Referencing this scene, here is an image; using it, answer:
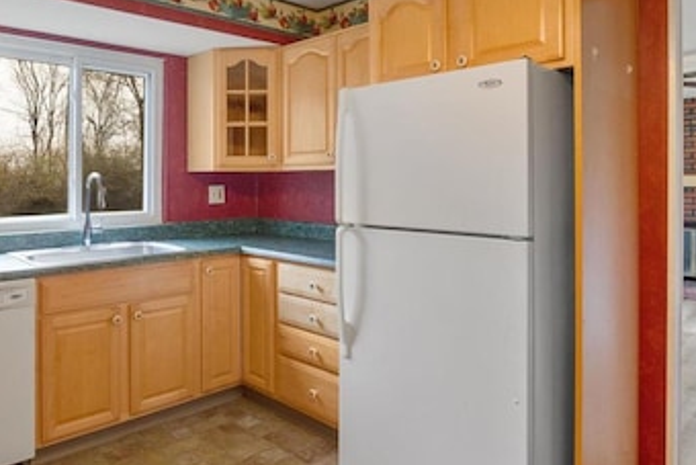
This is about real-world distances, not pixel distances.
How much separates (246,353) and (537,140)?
1.98 m

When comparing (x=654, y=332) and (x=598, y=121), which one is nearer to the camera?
(x=598, y=121)

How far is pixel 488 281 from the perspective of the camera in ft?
6.04

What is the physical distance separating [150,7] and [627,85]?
208 cm

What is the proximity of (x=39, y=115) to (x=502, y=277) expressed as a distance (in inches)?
98.8

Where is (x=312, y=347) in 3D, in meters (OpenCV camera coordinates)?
(-0.20, 0.56, 2.72)

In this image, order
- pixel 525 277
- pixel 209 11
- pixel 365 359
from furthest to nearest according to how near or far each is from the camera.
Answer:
pixel 209 11 > pixel 365 359 > pixel 525 277

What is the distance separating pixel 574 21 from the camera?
6.09 feet

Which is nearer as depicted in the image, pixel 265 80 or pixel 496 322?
pixel 496 322

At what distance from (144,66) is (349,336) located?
2.13 metres

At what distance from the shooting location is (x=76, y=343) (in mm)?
2338

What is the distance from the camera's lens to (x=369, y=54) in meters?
2.61

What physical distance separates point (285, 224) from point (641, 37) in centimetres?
219

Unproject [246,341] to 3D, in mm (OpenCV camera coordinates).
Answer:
(-590, 605, 3055)

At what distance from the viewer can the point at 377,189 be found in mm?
2087

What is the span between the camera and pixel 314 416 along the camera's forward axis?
2766 millimetres

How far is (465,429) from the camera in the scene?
194cm

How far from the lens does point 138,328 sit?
8.39 ft

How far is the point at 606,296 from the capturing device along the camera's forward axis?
6.79 ft

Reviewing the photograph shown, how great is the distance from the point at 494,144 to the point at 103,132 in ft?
7.61

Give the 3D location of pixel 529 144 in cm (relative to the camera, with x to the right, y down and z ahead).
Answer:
(52, -27, 173)

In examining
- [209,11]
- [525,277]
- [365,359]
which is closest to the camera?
[525,277]

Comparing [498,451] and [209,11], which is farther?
[209,11]
